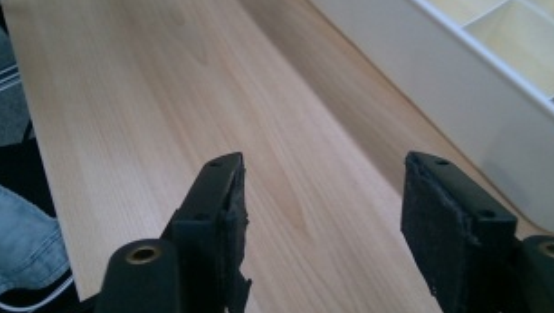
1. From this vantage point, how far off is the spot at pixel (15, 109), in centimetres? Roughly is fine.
115 centimetres
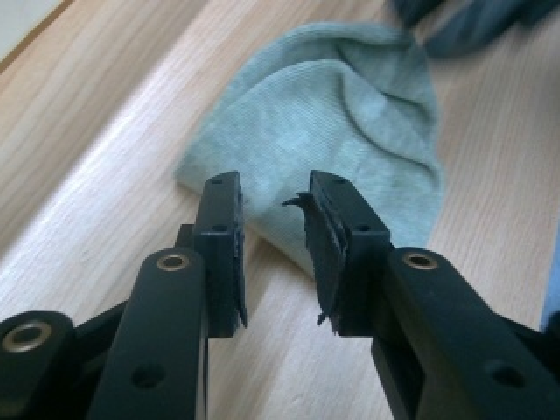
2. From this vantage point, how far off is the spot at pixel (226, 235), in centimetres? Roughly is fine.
7 centimetres
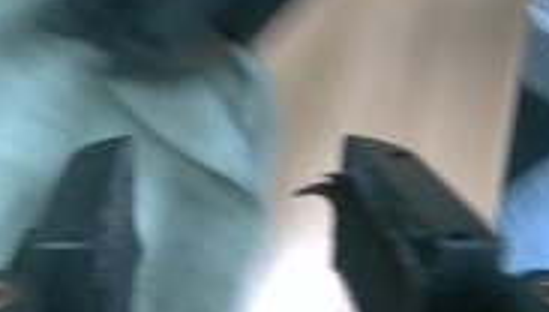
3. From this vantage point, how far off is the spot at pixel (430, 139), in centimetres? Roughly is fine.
19 centimetres
